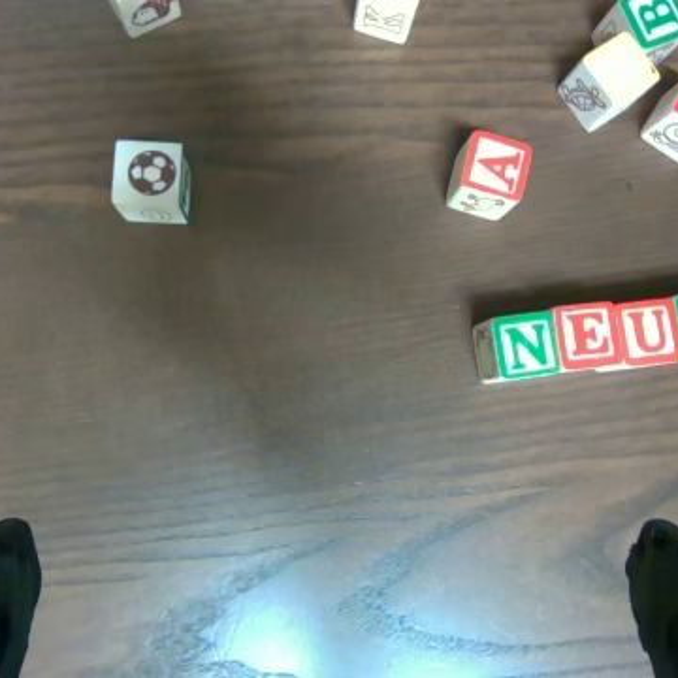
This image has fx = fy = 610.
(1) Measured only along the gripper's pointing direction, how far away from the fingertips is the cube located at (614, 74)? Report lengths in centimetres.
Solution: 25.1 centimetres
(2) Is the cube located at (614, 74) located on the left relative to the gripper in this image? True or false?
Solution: false
